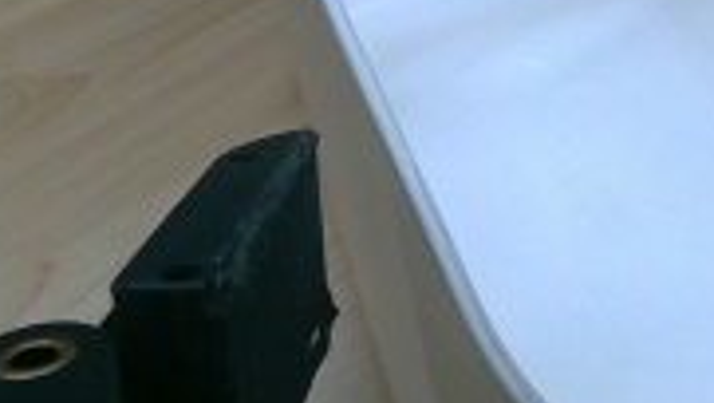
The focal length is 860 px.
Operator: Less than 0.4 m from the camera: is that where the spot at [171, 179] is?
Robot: yes
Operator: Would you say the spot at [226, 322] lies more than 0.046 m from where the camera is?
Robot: yes
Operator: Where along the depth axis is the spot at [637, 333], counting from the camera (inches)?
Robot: Close to 9.0 in.
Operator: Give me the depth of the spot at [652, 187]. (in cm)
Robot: 25.5 cm, roughly.
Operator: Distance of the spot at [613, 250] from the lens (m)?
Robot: Maybe 0.244 m.
